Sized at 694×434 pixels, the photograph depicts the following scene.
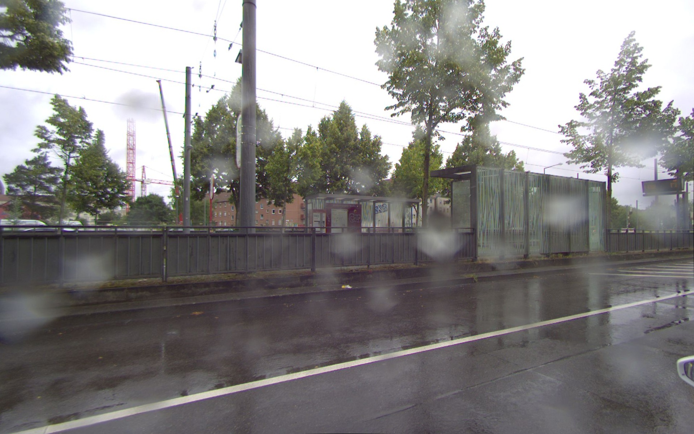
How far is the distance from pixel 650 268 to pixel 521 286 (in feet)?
14.8

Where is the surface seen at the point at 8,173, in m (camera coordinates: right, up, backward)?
(-71.15, 9.25, -74.18)

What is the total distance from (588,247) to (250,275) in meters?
12.6

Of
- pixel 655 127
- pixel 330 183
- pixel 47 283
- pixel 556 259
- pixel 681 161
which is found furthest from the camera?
pixel 330 183

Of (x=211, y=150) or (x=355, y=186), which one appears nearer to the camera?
(x=211, y=150)

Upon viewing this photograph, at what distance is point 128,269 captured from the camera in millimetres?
5933

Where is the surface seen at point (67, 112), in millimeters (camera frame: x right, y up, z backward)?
(-11450, 4167, -14434)

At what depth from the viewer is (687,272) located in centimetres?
1093

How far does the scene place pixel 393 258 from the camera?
28.7ft

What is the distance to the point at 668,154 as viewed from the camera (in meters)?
19.8

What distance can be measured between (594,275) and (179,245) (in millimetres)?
14202

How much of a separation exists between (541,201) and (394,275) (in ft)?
22.6

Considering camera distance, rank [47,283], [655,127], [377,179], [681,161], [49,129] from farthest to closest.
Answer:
[377,179] → [681,161] → [49,129] → [655,127] → [47,283]

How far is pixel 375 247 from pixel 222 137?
72.5 ft

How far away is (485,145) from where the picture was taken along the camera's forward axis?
145 feet

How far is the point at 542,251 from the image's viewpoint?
1211 centimetres

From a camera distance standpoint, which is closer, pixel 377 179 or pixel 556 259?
pixel 556 259

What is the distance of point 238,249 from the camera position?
271 inches

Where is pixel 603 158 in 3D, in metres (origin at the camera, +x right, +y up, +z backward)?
(11.18, 2.60, -15.65)

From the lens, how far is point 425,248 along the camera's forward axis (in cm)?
930

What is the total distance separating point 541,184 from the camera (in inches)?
477

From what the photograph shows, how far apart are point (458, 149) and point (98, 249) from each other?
147 ft

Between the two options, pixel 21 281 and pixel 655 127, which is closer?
pixel 21 281
